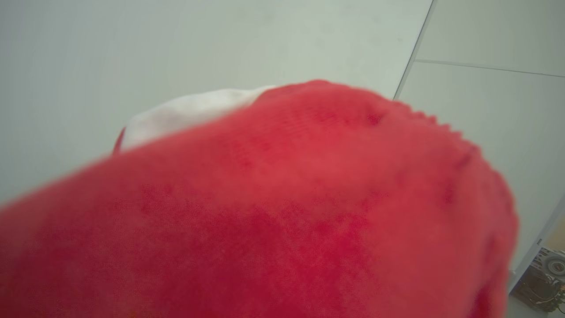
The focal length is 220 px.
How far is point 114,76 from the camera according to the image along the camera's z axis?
0.468m

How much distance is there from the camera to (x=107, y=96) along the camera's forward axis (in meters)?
0.470

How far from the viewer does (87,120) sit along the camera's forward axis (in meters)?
0.473

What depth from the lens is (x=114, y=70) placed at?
0.467 metres

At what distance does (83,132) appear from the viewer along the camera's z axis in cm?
47.4

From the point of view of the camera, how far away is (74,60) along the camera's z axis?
43.7 centimetres

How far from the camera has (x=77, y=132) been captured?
1.549ft

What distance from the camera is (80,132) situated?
1.553 feet

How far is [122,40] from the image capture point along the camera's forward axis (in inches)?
17.93
